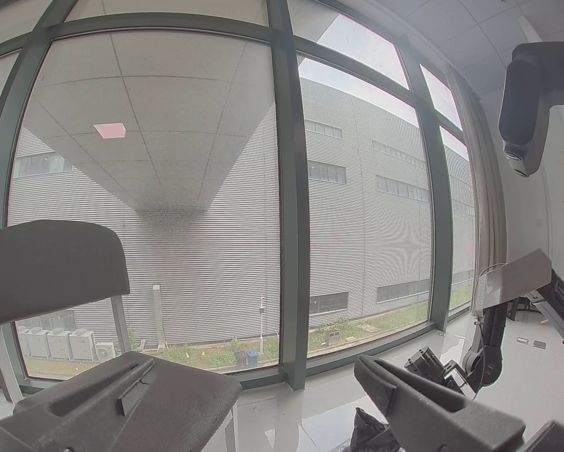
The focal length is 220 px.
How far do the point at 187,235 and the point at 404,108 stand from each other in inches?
74.56

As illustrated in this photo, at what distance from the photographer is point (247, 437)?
0.57 metres

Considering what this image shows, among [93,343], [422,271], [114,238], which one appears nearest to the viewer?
[114,238]

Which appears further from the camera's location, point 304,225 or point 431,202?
point 431,202

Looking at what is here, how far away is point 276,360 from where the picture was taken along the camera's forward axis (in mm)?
1004

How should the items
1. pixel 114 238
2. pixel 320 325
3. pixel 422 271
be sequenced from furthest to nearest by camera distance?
pixel 422 271 → pixel 320 325 → pixel 114 238

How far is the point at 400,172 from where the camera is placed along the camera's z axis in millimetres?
1466

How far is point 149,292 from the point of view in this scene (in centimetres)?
79.5

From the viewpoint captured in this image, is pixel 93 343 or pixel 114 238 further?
pixel 93 343

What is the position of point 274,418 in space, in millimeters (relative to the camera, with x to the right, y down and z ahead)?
(-3, 795, 683)

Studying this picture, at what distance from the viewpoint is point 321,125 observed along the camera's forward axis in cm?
121.1

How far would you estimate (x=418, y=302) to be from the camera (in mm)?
1502

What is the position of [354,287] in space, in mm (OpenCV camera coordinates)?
(442, 354, 1232)

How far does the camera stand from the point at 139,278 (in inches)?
30.70

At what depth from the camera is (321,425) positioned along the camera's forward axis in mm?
656

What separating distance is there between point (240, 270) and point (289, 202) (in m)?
0.39

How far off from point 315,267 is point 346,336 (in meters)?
0.50

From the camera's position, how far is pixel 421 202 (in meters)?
1.55

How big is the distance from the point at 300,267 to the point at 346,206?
20.37 inches

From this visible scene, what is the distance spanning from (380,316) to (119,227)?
159.6cm

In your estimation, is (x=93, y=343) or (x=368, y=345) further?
(x=368, y=345)

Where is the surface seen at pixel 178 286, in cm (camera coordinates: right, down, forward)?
(-45.2, 25.9, 84.9)

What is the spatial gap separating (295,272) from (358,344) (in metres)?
0.78
